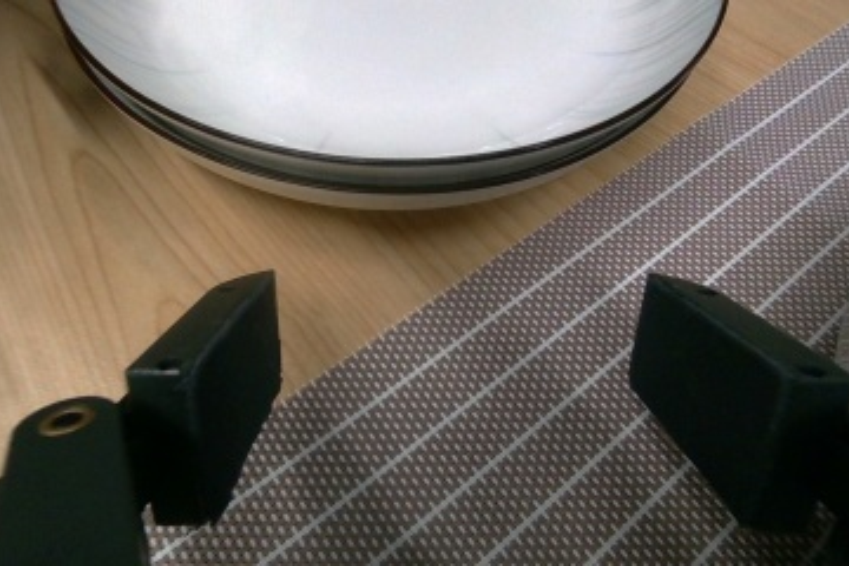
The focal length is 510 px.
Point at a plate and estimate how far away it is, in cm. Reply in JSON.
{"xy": [402, 81], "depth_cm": 14.8}
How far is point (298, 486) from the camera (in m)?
0.105
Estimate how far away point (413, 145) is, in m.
0.129
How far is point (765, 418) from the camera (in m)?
0.061
